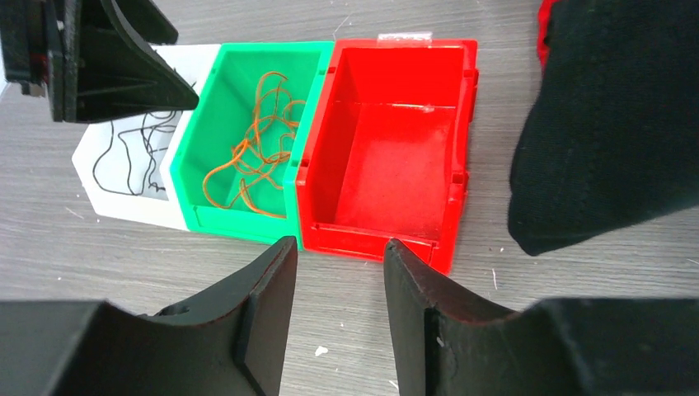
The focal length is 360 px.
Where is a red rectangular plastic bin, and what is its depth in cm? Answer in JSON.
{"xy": [382, 181], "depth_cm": 33.8}
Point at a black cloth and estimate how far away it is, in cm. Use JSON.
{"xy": [605, 172], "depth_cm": 9.0}
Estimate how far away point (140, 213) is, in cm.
35.2
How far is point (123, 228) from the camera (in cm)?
39.8
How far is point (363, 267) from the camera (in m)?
0.313
